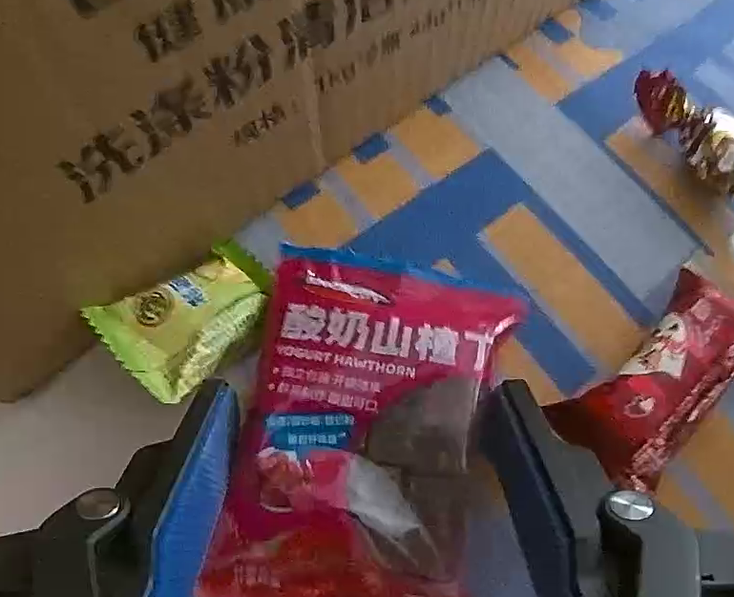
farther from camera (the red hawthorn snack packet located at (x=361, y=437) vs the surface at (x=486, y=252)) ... The surface at (x=486, y=252).
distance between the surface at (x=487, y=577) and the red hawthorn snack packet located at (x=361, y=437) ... 4 cm.
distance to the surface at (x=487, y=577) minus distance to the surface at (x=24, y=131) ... 4 cm.
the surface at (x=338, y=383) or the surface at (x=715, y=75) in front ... The surface at (x=338, y=383).
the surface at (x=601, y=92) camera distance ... 16 cm.
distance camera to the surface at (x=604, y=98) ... 16 cm.
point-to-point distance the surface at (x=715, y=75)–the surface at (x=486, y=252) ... 11 cm.
